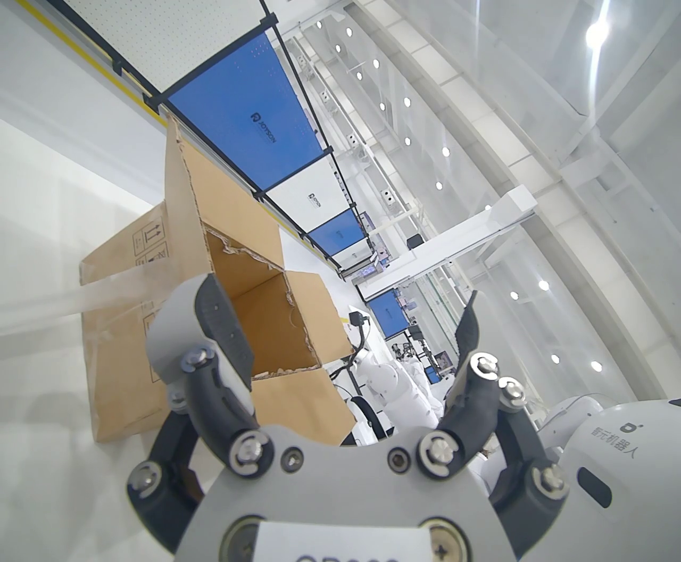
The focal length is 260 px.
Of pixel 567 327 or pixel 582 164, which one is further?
pixel 567 327

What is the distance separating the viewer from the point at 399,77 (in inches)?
216.60

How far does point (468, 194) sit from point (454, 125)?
4.664 ft

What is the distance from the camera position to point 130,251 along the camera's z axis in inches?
11.87

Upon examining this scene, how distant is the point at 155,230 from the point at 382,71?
24.583ft

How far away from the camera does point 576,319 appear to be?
14.803 ft

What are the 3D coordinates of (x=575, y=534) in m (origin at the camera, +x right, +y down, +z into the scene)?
(0.260, 0.288, 0.245)

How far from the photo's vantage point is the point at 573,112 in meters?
3.250

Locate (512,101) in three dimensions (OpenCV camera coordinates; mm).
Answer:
(2791, -3019, 4067)

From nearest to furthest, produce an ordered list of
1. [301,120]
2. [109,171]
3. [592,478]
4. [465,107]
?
[592,478] < [109,171] < [301,120] < [465,107]

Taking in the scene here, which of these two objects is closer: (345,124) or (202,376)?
(202,376)

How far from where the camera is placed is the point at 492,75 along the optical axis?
4.123 meters

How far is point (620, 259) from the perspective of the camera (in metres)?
3.632

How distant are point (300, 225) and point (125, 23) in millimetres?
2597

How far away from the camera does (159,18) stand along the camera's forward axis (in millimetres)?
1451

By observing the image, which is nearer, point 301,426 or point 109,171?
point 301,426

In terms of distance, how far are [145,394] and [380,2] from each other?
8093 millimetres

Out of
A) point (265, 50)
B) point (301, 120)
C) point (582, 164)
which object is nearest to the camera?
point (265, 50)

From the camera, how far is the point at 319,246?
438.0 cm

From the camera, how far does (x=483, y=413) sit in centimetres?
6.9

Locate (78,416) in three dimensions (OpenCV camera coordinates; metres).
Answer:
(-0.287, 0.145, 0.249)

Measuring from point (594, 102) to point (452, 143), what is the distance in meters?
2.525

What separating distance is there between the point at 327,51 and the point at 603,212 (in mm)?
7129
